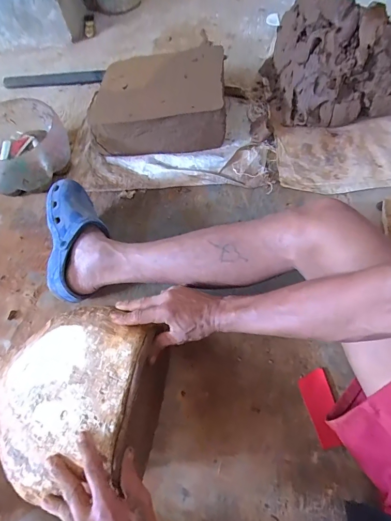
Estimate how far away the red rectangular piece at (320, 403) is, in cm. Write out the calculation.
Opposite edges: (310, 371), (337, 447)
True span ≈ 12.9 cm
Span in pixels = √((337 − 310)² + (447 − 371)²) = 81 px
Focal length ≈ 320 px
Depth = focal length × true span / span in pixels = 320 × 12.9 / 81 = 51.0 cm
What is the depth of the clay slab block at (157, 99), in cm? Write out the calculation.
Opposite edges: (87, 112), (226, 112)
True span ≈ 36.0 cm
Span in pixels = 226 − 87 = 139 px
Depth = focal length × true span / span in pixels = 320 × 36.0 / 139 = 82.9 cm
